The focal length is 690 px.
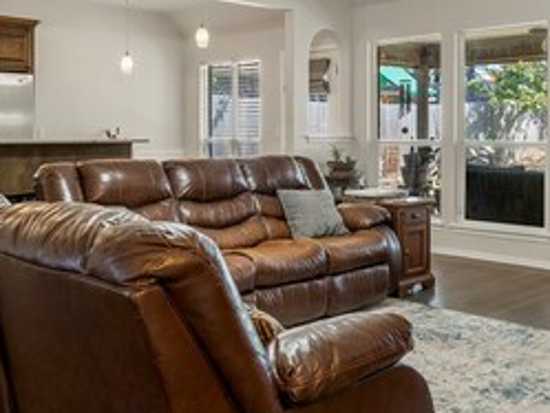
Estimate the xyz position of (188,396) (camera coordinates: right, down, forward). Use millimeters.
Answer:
(-183, 399, 1523)

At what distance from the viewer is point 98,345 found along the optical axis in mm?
1621

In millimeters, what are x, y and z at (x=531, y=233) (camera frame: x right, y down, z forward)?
(2354, 223, 6317)

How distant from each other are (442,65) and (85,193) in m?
4.23

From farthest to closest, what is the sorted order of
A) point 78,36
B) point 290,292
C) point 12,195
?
point 78,36 → point 12,195 → point 290,292

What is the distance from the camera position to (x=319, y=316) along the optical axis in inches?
171

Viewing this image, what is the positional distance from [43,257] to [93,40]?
24.4 feet

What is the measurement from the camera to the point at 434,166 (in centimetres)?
717

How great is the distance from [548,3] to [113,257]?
561 centimetres

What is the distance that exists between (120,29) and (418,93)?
4.07 metres

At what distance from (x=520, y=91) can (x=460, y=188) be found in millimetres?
1132

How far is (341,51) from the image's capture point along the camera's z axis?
24.6ft

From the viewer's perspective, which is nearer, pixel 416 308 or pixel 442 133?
pixel 416 308

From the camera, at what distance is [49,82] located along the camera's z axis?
27.0 feet

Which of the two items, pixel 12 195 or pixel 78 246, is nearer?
pixel 78 246

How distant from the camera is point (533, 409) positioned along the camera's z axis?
3.09 metres

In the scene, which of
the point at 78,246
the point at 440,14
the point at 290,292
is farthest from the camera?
the point at 440,14

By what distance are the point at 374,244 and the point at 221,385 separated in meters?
3.18

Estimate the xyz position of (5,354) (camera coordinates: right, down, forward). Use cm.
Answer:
(-81, 44, 213)

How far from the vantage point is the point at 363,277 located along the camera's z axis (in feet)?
15.1

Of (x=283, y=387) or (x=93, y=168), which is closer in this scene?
(x=283, y=387)

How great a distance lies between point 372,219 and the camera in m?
4.84

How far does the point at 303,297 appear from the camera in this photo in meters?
4.21
